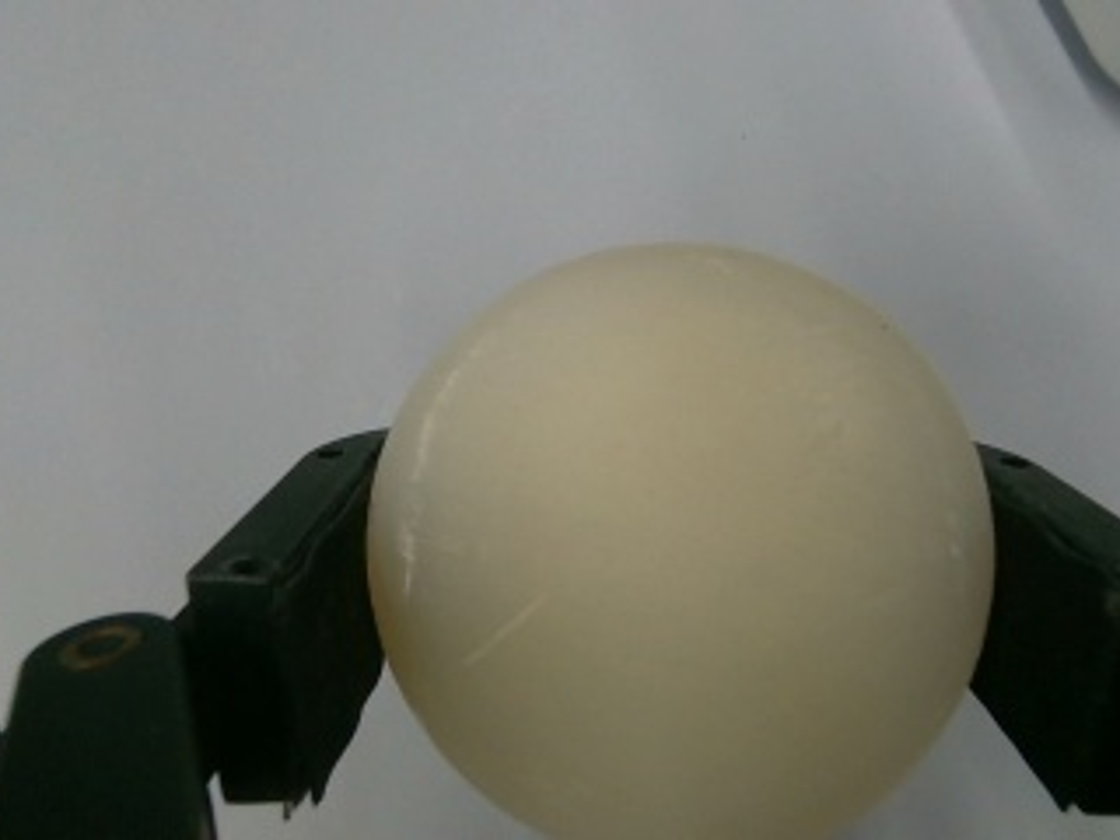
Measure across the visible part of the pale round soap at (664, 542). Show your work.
True size: about 6.4 cm
Opposite edges: (369, 542), (992, 542)
Size in pixels = 992 - 369 = 623 px
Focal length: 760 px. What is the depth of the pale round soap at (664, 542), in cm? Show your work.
Distance from the camera = focal length * true size / size in pixels = 760 * 6.4 / 623 = 7.8 cm
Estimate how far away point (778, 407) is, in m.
0.072
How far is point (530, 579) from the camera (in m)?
0.072
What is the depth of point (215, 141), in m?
0.154
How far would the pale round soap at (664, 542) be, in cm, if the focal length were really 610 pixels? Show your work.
Distance from the camera = focal length * true size / size in pixels = 610 * 6.4 / 623 = 6.3 cm
